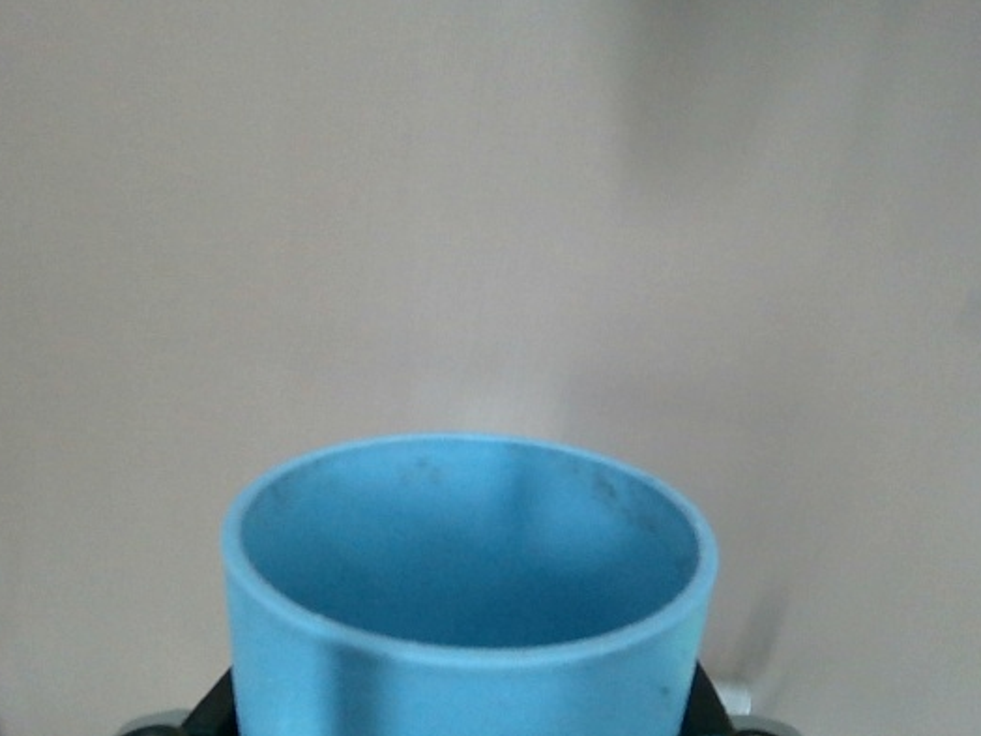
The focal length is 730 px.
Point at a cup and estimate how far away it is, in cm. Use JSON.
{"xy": [467, 615], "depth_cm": 15.2}
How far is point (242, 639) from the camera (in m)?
0.098
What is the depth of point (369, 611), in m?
0.146
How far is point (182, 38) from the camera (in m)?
0.359
